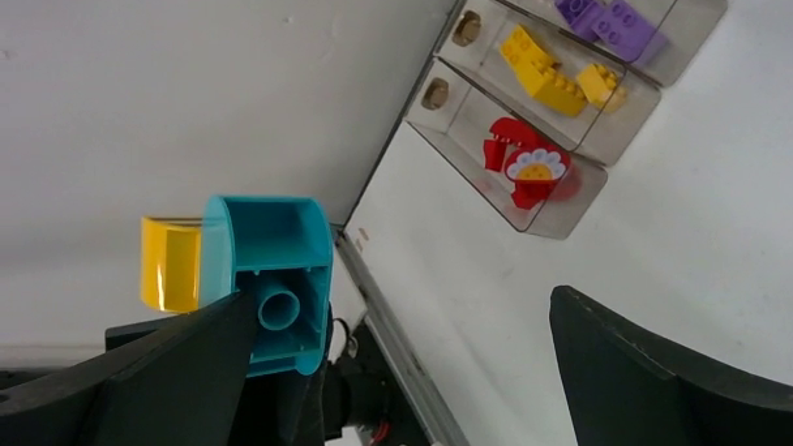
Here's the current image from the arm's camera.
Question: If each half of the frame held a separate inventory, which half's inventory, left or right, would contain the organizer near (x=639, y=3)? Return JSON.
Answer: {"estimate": "right"}

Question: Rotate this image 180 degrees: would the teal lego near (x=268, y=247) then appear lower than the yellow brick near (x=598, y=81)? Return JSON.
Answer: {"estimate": "no"}

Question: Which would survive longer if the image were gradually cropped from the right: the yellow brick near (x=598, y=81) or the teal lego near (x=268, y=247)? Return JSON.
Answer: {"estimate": "the teal lego"}

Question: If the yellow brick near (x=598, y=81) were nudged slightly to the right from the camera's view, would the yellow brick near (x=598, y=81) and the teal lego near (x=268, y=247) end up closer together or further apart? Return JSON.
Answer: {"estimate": "further apart"}

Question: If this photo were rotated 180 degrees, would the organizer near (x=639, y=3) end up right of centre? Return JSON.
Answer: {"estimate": "no"}

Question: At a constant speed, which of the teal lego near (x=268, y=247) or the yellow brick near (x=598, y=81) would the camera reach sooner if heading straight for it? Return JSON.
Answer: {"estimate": "the teal lego"}

